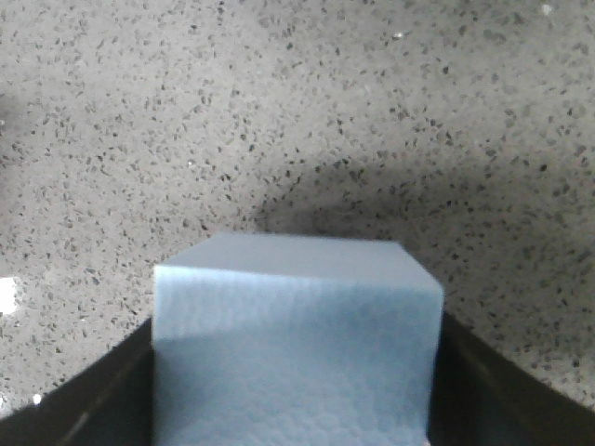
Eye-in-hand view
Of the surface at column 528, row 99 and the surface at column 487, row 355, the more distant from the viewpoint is the surface at column 528, row 99.
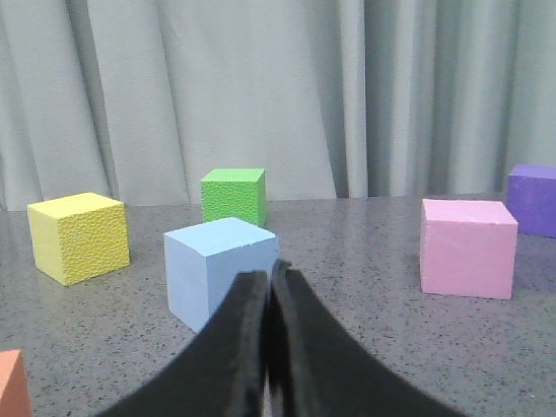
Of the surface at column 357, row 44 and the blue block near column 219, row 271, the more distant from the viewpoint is the surface at column 357, row 44.
